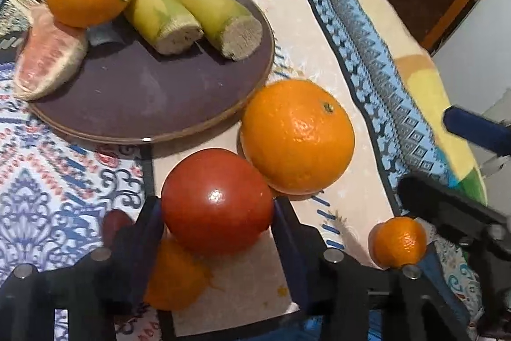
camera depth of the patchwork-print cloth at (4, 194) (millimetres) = 122
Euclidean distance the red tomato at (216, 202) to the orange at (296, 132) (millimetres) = 52
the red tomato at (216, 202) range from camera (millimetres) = 103
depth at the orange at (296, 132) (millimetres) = 127
